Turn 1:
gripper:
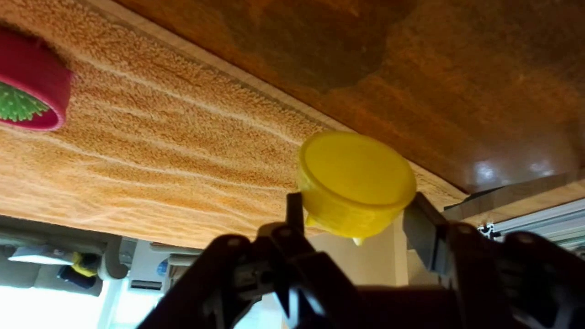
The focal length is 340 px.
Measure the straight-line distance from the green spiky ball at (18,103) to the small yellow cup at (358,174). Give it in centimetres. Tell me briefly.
Estimated: 19.1 cm.
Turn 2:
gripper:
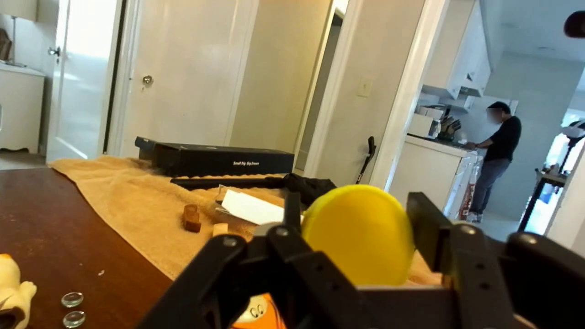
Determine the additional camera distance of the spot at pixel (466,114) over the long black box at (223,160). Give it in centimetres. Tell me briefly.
About 330.9 cm further away.
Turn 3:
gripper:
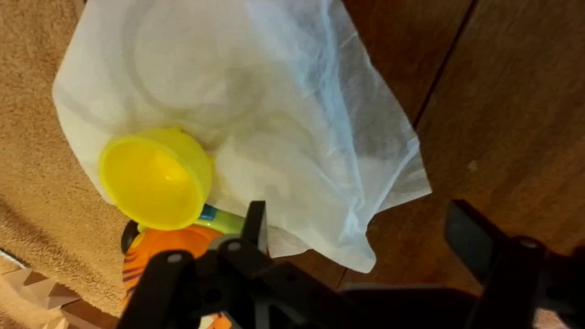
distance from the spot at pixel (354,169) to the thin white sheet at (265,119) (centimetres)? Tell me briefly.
Around 5.4 cm, point to point.
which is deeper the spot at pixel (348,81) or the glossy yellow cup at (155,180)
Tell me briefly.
the glossy yellow cup at (155,180)
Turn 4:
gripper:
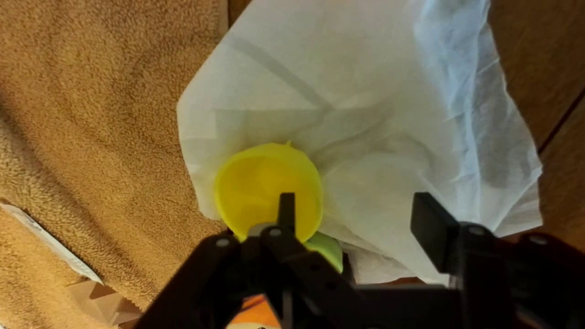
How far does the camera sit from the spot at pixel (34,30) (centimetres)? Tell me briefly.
Roughly 18.0 cm.
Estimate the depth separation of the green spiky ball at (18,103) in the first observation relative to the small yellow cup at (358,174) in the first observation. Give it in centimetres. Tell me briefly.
Roughly 3.3 cm.
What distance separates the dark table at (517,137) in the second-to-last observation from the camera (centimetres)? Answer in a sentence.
That's 18.2 cm.
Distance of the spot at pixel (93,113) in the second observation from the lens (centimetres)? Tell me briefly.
Maybe 218.2 cm.
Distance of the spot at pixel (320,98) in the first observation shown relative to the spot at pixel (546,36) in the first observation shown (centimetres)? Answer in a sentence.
I get 11.9 cm.
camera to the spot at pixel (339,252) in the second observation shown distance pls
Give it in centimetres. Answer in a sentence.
The spot at pixel (339,252) in the second observation shown sits about 16.2 cm away.
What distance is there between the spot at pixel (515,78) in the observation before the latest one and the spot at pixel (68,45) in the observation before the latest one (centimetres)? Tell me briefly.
22.4 cm or so.
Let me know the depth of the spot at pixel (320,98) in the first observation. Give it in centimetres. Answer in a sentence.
I'd estimate 21.6 cm.
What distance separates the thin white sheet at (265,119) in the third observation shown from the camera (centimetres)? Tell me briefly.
17.9 cm, roughly.
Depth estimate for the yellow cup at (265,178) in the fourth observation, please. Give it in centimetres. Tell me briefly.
Approximately 17.7 cm.
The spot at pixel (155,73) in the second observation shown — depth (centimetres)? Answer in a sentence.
The camera is 201.3 cm from the spot at pixel (155,73) in the second observation shown.
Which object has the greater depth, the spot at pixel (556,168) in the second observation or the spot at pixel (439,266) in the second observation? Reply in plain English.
The spot at pixel (556,168) in the second observation, I'd say.
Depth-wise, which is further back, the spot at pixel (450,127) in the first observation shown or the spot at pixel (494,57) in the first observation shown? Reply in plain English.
The spot at pixel (450,127) in the first observation shown, I'd say.
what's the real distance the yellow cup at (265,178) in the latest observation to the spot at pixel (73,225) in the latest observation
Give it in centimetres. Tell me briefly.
Approximately 15.2 cm.
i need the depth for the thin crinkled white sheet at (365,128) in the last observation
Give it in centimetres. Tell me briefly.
17.8 cm, roughly.
